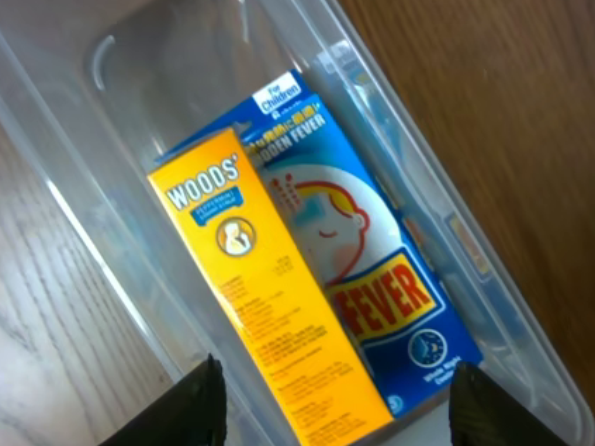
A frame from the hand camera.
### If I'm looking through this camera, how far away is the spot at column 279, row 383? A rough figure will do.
Roughly 8 in from the viewpoint.

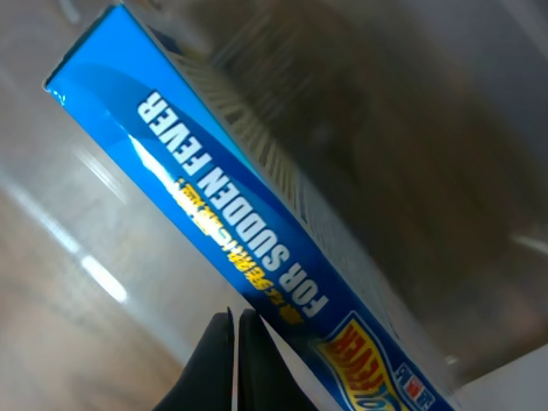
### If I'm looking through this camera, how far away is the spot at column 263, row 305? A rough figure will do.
Roughly 3 in from the viewpoint.

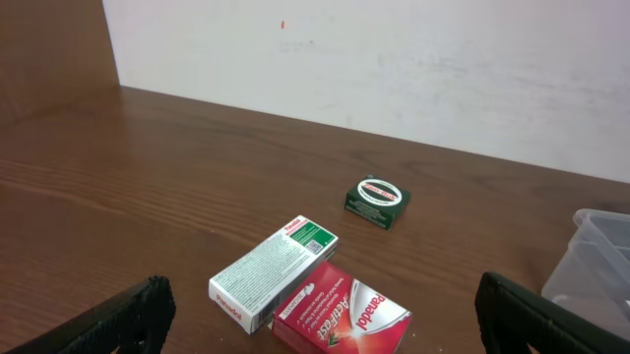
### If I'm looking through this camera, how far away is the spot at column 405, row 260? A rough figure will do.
Roughly 13 in from the viewpoint.

